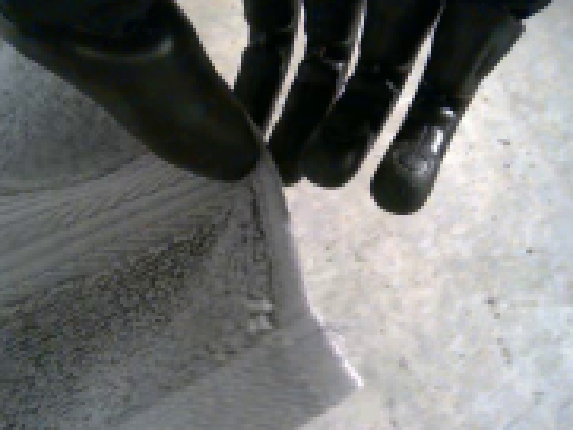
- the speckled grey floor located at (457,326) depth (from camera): 591 millimetres
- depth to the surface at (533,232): 680 millimetres
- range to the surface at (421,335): 575 millimetres
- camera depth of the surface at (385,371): 547 millimetres
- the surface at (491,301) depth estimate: 619 millimetres
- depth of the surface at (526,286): 640 millimetres
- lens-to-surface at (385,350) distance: 557 millimetres
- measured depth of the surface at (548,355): 607 millimetres
